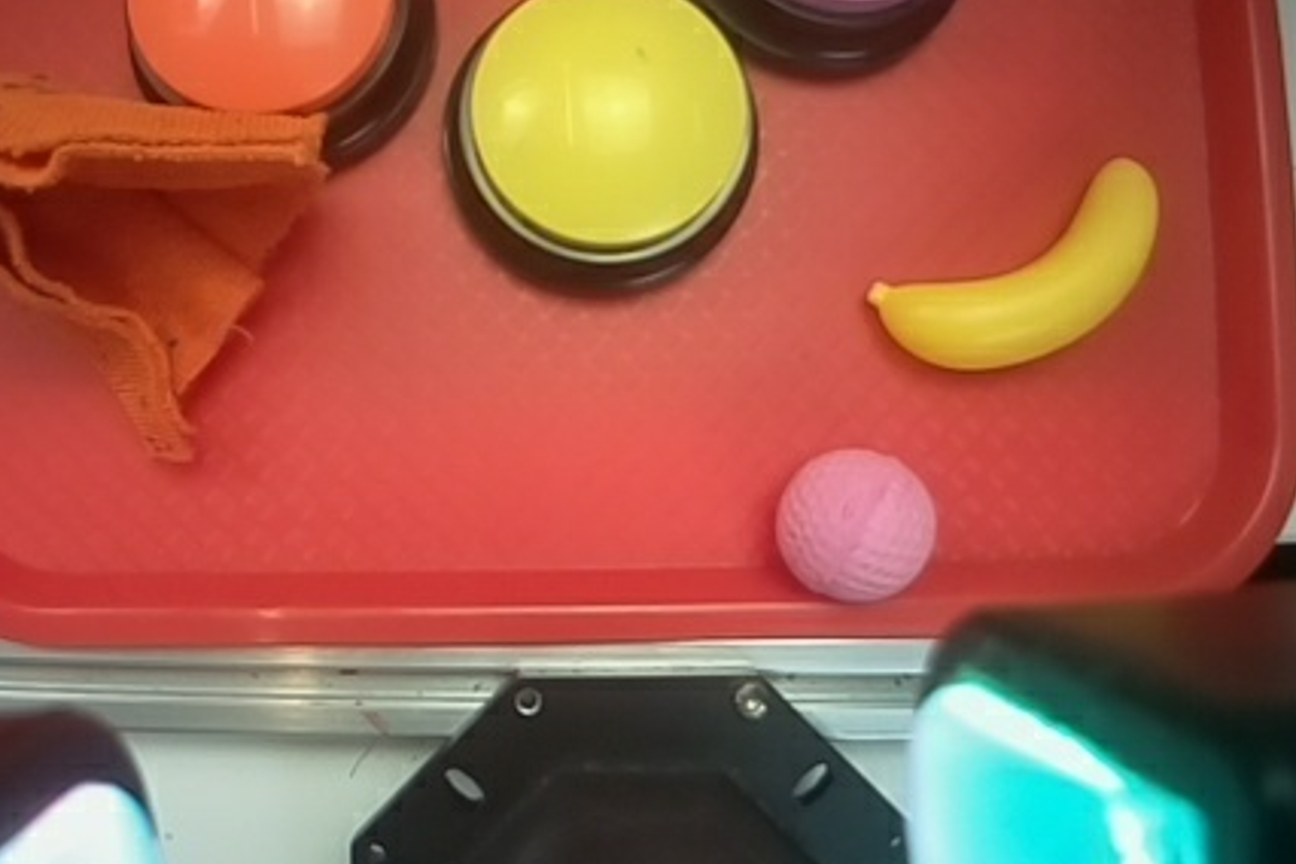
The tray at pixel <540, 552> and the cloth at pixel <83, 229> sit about 15.1 cm from each other.
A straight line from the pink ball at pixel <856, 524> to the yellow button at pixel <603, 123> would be 12.3 cm long.
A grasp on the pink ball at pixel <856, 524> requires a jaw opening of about 4.1 cm.
